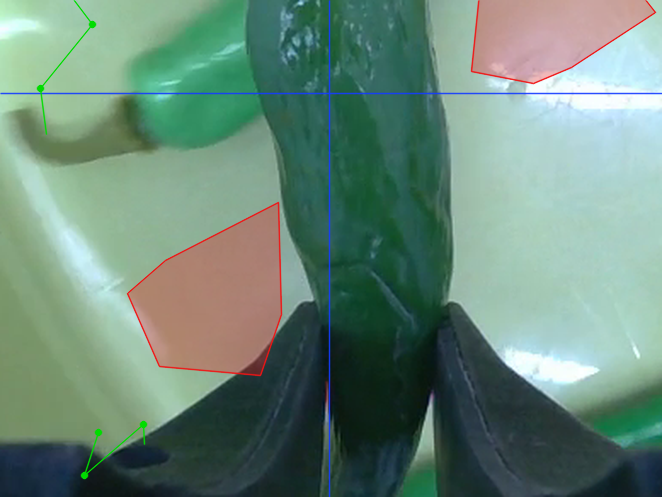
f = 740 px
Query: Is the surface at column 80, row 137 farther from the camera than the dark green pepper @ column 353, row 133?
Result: yes
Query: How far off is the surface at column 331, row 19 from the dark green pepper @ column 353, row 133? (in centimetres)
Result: 1.6
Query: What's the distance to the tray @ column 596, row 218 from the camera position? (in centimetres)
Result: 21.8
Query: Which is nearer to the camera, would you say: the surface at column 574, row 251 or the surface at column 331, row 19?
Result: surface at column 331, row 19
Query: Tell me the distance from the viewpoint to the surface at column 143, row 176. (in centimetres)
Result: 23.3
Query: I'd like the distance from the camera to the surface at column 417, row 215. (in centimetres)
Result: 11.3
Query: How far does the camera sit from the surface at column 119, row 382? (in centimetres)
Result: 24.1
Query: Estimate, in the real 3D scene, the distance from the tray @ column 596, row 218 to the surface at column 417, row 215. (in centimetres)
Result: 12.4
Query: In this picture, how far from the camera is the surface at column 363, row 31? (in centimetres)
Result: 10.1
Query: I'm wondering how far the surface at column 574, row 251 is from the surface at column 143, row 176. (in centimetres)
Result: 13.5
